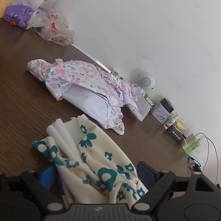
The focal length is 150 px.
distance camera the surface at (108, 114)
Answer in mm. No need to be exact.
297 mm
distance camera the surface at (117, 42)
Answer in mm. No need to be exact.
675 mm
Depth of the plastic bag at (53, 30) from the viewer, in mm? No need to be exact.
505 mm
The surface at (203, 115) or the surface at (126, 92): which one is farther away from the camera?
the surface at (203, 115)
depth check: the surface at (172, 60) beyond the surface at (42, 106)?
yes
